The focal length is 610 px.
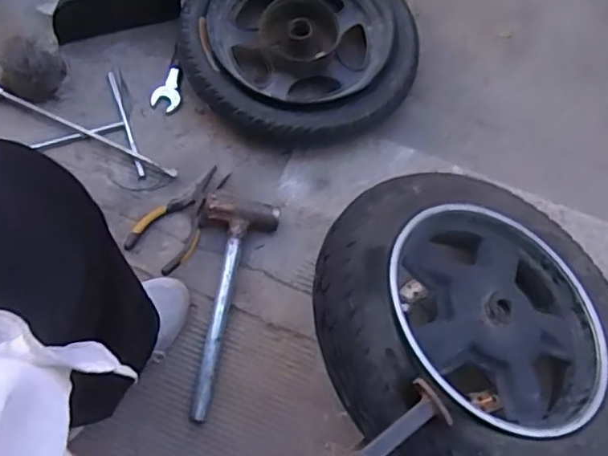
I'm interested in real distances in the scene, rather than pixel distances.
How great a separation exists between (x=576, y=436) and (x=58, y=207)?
528 millimetres

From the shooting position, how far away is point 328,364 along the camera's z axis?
1.989 feet

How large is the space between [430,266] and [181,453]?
0.36 m

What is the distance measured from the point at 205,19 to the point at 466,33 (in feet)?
1.41

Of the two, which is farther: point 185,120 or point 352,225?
point 185,120

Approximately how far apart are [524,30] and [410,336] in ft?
2.19

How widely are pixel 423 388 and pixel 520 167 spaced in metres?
0.51

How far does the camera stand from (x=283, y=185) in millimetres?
885

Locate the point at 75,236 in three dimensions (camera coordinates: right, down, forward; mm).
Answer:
(-161, 6, 425)

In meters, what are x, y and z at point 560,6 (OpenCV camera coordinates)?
(0.433, -0.374, 1.050)

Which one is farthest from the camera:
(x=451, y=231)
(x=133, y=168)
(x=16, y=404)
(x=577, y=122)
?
(x=577, y=122)

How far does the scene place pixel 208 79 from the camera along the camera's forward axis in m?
0.85

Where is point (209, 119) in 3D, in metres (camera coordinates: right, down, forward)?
(-0.136, -0.156, 0.876)

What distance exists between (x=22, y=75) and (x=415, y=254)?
613mm

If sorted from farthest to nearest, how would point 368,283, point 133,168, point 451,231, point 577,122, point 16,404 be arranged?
1. point 577,122
2. point 133,168
3. point 451,231
4. point 368,283
5. point 16,404

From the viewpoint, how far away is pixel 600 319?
725mm

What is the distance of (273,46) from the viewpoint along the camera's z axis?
36.21 inches

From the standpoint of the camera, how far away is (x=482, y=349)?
0.65 metres

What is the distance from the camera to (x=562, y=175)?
93.5 centimetres

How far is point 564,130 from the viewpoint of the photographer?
3.155 feet

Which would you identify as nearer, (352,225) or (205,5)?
(352,225)

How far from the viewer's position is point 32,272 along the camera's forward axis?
41.4 centimetres

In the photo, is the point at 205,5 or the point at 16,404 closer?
the point at 16,404
